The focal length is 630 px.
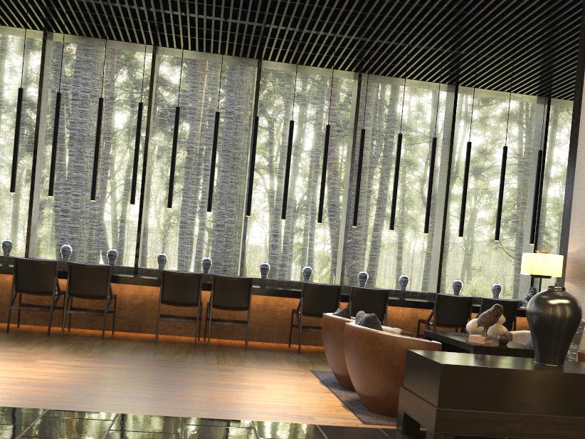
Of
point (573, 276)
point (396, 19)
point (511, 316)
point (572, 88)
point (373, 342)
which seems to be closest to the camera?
point (373, 342)

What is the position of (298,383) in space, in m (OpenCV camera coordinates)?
(0.05, 1.38, 5.24)

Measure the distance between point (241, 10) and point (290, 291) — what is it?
3.61m

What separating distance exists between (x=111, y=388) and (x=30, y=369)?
85cm

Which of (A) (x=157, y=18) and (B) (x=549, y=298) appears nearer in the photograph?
(B) (x=549, y=298)

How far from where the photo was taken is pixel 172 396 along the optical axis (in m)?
4.28

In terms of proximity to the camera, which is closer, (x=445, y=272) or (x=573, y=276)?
(x=573, y=276)

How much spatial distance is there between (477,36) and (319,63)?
2.29 metres

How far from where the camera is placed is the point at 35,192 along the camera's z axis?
8845 mm

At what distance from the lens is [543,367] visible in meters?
3.57

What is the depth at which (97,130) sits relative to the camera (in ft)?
25.6

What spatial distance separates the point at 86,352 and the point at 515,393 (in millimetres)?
4032

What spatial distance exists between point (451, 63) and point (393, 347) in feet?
19.3

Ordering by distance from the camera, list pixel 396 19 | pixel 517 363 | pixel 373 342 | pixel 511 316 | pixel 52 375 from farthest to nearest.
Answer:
pixel 396 19 > pixel 511 316 > pixel 52 375 > pixel 373 342 > pixel 517 363

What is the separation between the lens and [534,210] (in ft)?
28.1

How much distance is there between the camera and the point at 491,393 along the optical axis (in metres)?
3.36

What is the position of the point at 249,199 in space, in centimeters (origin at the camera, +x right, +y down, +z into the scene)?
(-55, -25, 802)

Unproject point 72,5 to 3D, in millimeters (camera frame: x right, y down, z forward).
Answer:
(-2728, -2631, 8034)

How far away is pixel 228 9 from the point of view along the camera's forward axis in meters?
8.28

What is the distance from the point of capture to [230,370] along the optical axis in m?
5.54

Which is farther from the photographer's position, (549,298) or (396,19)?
(396,19)

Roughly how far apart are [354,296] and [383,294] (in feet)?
1.17

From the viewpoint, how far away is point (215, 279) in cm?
712
